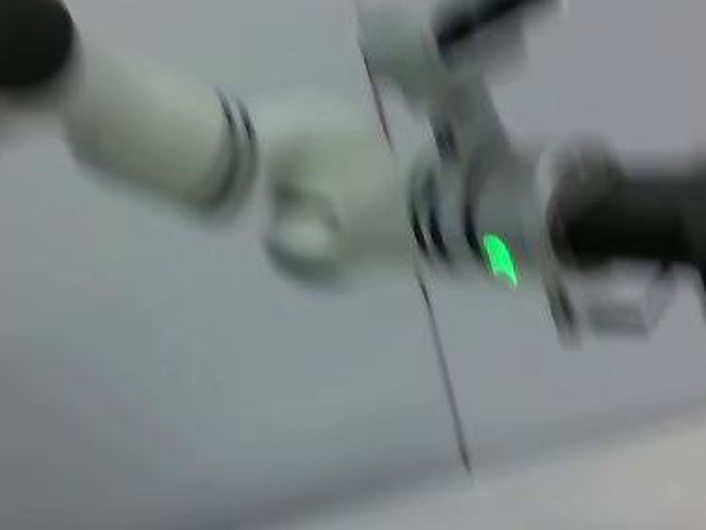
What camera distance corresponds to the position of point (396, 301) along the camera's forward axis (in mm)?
855

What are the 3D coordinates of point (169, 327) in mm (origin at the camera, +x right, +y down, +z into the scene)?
(-141, 48, 862)

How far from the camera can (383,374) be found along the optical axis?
86.7 cm

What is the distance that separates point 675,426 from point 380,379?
0.746ft

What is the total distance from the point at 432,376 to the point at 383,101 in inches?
8.37

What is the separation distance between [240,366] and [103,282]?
122 mm

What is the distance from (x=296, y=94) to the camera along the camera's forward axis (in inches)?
32.45

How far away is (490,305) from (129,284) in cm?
27.4

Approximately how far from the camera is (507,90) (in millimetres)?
830

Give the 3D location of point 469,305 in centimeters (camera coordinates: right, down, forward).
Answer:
(8.8, 3.0, 85.4)

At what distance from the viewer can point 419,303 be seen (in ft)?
2.813

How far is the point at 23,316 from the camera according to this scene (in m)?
0.859

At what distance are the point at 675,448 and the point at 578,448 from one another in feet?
0.236

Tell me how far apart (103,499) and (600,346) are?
39.9 cm

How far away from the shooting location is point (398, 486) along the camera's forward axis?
34.84 inches

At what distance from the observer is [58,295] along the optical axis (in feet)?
2.810

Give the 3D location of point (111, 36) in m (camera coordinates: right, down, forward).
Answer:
(-0.176, -0.167, 0.817)

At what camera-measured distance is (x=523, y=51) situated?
827mm
